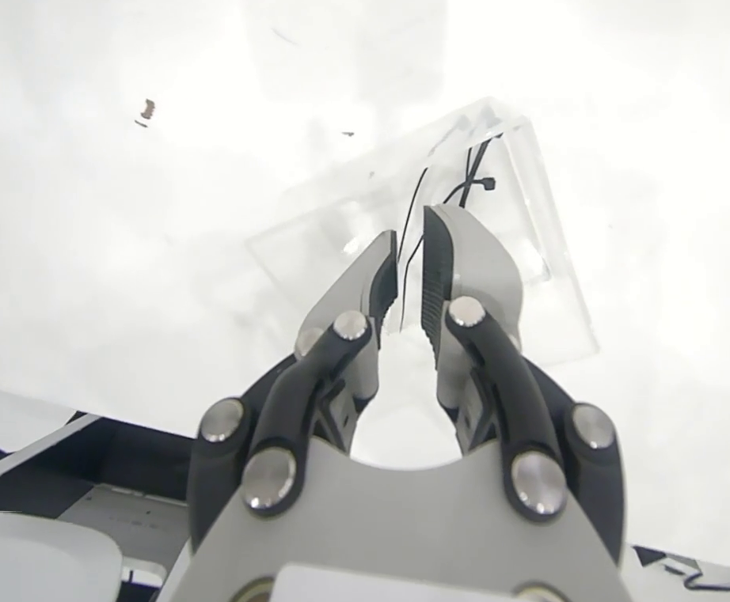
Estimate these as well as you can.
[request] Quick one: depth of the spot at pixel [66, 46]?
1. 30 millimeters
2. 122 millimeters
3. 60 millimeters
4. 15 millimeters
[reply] 2. 122 millimeters
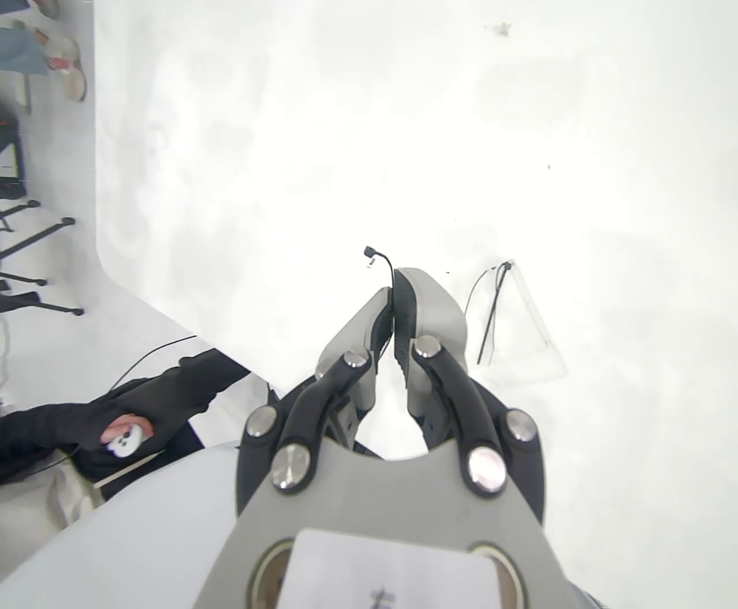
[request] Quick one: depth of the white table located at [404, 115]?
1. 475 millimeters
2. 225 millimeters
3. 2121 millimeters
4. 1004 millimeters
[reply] 2. 225 millimeters
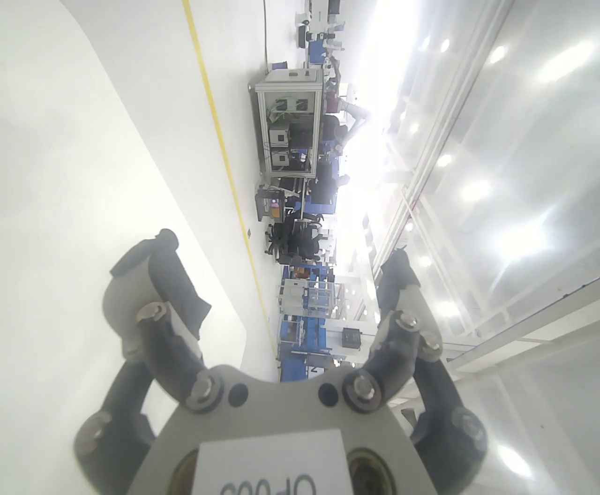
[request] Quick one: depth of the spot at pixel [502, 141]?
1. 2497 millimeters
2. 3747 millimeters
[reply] 2. 3747 millimeters
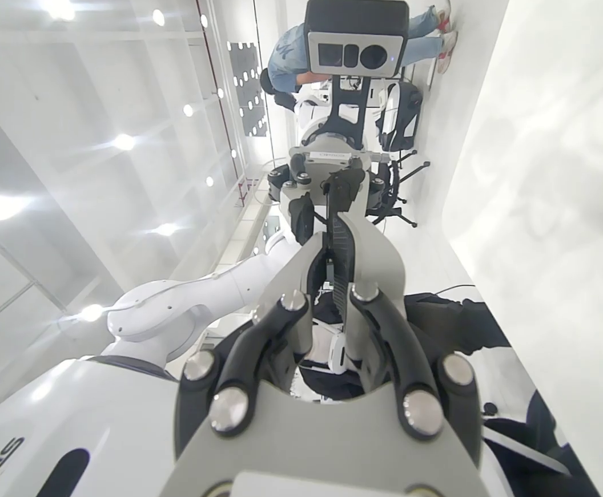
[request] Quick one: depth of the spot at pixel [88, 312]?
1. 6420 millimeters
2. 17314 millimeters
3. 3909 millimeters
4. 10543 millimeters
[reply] 3. 3909 millimeters
